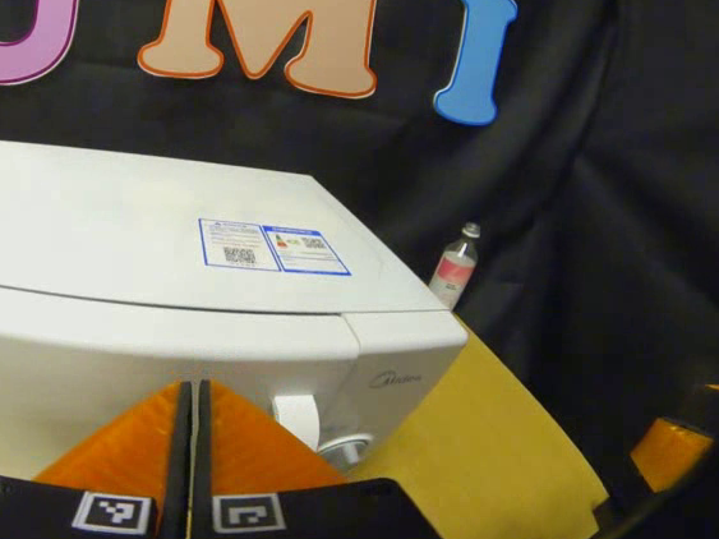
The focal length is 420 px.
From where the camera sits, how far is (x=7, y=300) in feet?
0.354

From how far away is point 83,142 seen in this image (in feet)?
1.526

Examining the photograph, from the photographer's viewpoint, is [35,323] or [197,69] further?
[197,69]

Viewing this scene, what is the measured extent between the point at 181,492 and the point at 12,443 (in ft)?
0.457

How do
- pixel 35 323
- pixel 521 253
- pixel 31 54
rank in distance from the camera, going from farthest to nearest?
pixel 521 253
pixel 31 54
pixel 35 323

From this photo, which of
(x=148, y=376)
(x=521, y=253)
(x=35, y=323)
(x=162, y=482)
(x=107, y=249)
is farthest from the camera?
(x=521, y=253)

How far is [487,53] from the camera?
61.5cm

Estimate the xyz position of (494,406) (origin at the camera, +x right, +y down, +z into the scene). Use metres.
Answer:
(0.197, 0.204, 0.500)

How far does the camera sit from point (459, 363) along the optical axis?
58.3 cm

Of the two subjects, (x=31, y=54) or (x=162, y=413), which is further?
(x=31, y=54)

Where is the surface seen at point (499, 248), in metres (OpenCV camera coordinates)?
(0.314, -0.039, 0.864)

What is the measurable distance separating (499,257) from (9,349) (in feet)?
2.924

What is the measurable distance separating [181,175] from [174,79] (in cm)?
31.3

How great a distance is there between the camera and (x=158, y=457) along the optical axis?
91mm

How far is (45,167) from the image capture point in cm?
21.4

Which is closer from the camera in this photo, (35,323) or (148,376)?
(35,323)

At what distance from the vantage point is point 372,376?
0.614ft

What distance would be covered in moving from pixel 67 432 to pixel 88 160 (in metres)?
0.232

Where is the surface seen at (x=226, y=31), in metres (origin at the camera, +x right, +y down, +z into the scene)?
(-0.156, -0.373, 0.454)

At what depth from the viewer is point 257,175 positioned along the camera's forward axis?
32.9 centimetres

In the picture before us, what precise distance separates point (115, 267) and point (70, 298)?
0.101 ft

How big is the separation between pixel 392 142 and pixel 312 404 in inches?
21.97

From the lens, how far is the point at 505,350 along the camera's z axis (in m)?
1.042
